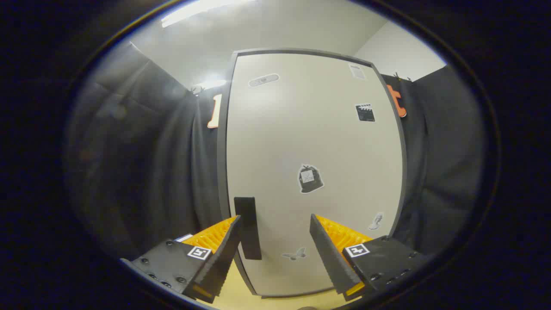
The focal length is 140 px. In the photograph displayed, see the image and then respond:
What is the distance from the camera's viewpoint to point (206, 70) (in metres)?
1.38

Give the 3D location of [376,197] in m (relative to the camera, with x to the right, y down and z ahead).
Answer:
(0.159, 0.069, 0.184)

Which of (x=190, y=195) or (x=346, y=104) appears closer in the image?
(x=346, y=104)

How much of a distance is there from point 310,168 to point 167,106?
827 millimetres

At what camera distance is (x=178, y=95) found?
0.61 meters

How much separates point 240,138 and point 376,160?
8.30 inches

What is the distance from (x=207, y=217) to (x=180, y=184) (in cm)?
25.8

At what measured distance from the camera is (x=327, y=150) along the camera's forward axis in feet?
0.62

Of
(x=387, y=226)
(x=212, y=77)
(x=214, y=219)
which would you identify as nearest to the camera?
(x=387, y=226)

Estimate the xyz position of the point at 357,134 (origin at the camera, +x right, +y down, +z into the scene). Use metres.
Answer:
(0.120, -0.045, 0.189)

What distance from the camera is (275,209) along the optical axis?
0.600 ft

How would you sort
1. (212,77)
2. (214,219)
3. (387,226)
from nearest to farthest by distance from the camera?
(387,226) → (214,219) → (212,77)

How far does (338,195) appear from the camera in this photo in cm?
18.4

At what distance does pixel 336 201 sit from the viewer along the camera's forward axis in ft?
0.60

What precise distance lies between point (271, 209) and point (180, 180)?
0.72 m

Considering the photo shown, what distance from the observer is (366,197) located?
184mm

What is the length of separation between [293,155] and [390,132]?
0.606 ft

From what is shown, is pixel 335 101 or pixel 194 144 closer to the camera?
pixel 335 101

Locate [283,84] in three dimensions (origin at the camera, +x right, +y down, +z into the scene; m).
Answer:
(0.007, -0.141, 0.196)

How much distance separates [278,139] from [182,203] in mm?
763

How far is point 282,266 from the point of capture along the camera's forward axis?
0.574 feet

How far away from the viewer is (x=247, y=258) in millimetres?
174
